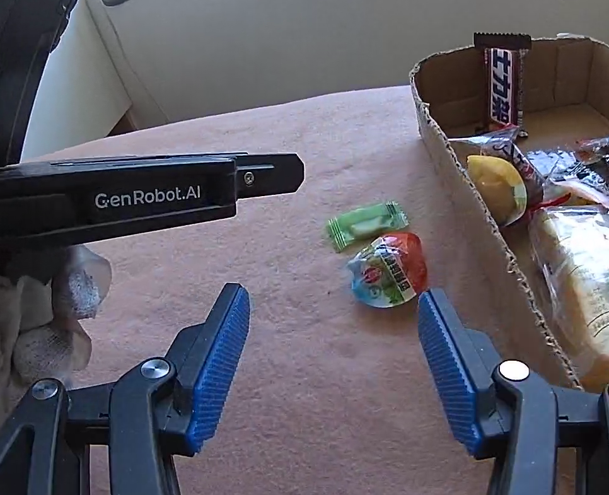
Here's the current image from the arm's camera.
Q1. Find which of the point at (487,100) and the point at (427,391) lies farther from the camera.
A1. the point at (487,100)

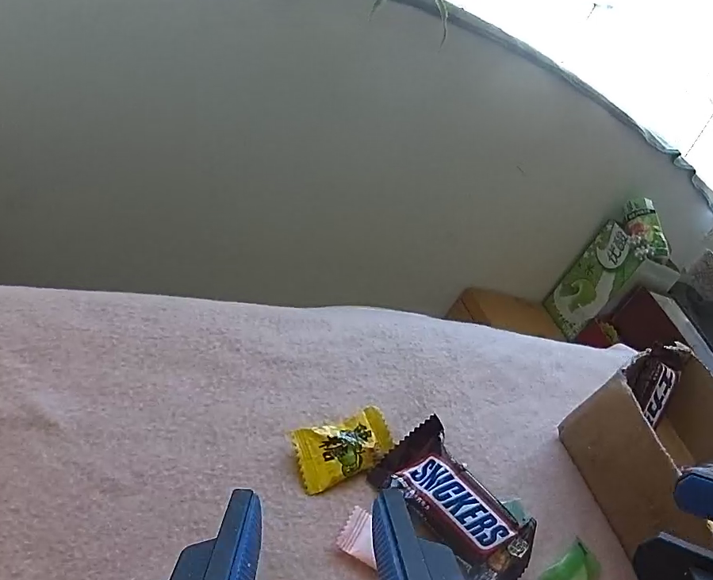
Q2. Find which of the point at (262,97) and the point at (505,471) lies farther from the camera.
A2. the point at (262,97)

